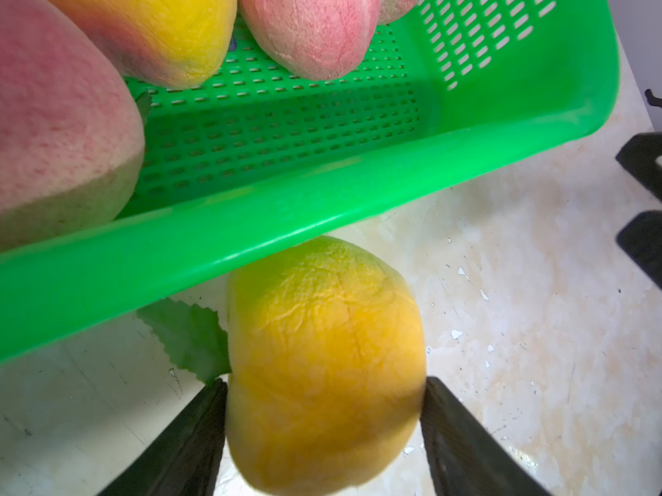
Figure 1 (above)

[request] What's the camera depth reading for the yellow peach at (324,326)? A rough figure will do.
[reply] about 7cm
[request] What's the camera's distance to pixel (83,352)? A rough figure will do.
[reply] about 11cm
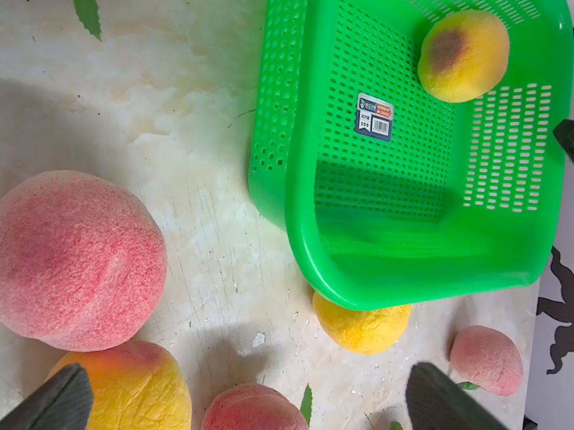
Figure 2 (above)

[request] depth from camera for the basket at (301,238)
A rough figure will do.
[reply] about 16cm
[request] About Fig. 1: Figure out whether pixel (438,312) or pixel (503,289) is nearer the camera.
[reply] pixel (438,312)
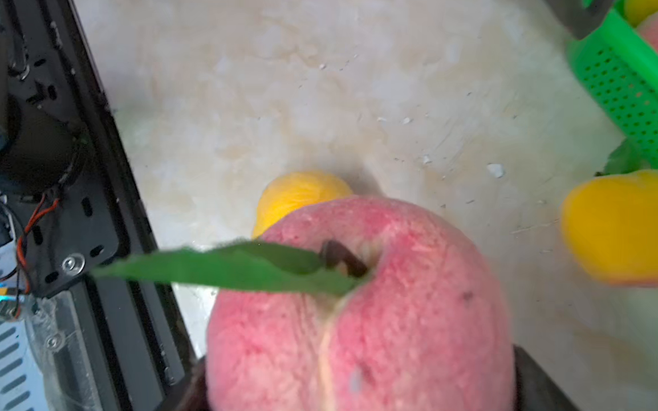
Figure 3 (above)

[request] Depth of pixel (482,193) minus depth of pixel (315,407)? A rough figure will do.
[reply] about 22cm
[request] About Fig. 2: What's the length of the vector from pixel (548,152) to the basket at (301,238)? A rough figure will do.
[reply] about 35cm
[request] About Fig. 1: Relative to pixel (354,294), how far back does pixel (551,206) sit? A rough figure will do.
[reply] about 20cm
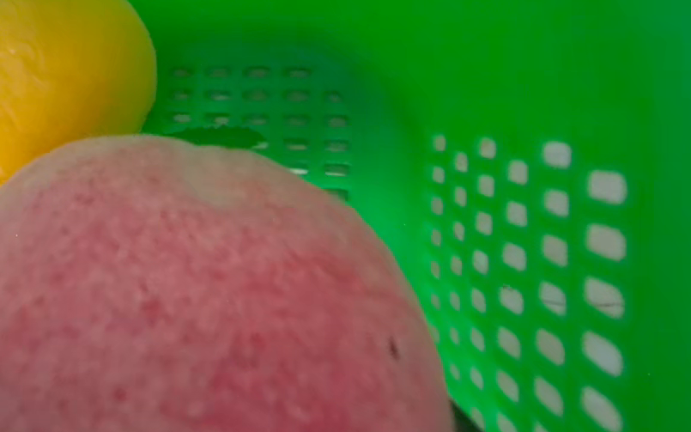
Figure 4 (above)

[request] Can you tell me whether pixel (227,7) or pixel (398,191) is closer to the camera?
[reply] pixel (227,7)
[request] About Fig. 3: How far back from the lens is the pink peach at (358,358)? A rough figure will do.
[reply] about 7cm
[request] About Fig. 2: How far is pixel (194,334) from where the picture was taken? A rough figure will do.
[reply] about 23cm
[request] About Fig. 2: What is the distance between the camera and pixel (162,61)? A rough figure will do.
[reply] about 19cm
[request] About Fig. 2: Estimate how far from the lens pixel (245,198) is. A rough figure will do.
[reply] about 25cm
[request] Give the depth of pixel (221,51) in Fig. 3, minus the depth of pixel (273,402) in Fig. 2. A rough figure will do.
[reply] 12cm
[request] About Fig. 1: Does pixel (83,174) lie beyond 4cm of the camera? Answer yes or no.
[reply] yes
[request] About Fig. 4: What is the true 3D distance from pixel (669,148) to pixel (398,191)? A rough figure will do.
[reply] about 8cm
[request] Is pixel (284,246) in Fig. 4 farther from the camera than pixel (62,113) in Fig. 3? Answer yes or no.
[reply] no
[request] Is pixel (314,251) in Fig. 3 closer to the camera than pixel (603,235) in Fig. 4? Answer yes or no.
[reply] yes
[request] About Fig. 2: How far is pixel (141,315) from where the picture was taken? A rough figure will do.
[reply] about 14cm
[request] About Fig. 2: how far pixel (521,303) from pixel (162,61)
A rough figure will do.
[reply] about 70cm
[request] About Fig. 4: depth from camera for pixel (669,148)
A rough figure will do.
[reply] about 10cm
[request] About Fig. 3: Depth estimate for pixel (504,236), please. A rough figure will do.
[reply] about 29cm
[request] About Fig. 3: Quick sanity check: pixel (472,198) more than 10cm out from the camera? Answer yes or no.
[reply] yes
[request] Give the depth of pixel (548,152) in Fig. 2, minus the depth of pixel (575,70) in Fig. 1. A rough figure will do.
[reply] 23cm
